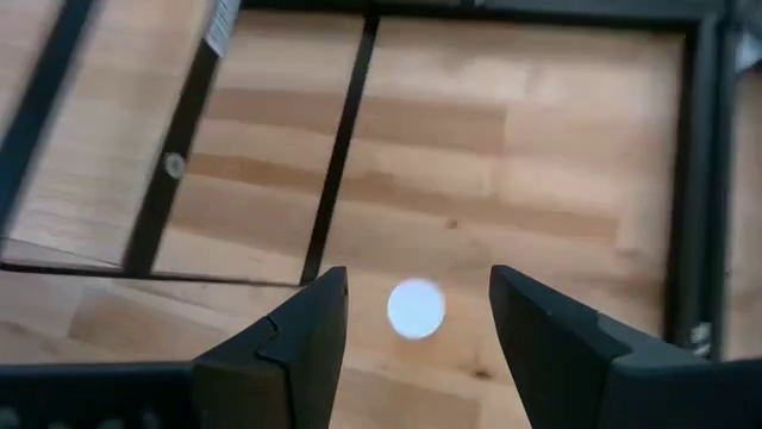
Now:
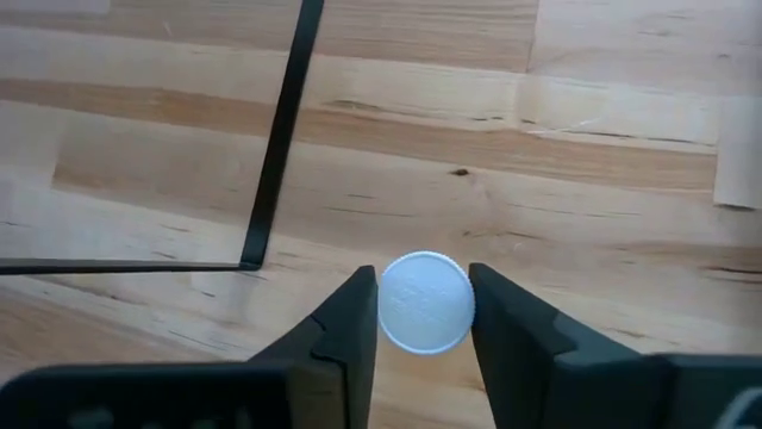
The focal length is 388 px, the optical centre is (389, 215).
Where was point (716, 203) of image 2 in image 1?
[618, 248]
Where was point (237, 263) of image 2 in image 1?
[298, 282]
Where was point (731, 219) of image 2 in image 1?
[628, 260]
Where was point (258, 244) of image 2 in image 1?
[312, 270]
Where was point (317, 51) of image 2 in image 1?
[355, 136]
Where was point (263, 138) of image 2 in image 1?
[317, 196]
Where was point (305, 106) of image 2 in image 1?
[346, 175]
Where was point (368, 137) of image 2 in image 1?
[390, 198]
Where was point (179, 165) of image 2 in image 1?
[255, 212]
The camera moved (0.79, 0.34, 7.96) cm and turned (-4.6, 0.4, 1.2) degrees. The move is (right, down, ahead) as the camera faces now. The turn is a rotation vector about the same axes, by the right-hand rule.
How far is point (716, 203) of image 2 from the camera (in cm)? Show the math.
In image 1: (618, 248)
Lens distortion: small
Corrected for the turn = (618, 248) rotated by (4.6, -0.4, -1.2) degrees = (614, 212)
Shift in x = 614 − 716 = -102 px
Pixels from centre = 614 − 389 = 225 px
Depth = (focal length × move right − pixels from centre × move ahead) ÷ shift = (388 × 0.79 − 225 × 7.96) ÷ (-102) = (306.52 − 1791) ÷ (-102) = -1484.48 ÷ (-102) = 14.6 cm
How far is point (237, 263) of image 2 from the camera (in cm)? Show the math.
In image 1: (298, 282)
Lens distortion: small
Corrected for the turn = (298, 282) rotated by (4.6, -0.4, -1.2) degrees = (297, 252)
Shift in x = 297 − 237 = 60 px
Pixels from centre = 297 − 389 = -92 px
Depth = (focal length × move right − pixels from centre × move ahead) ÷ shift = (388 × 0.79 − (-92) × 7.96) ÷ 60 = (306.52 − (-732.32)) ÷ 60 = 1038.84 ÷ 60 = 17.3 cm
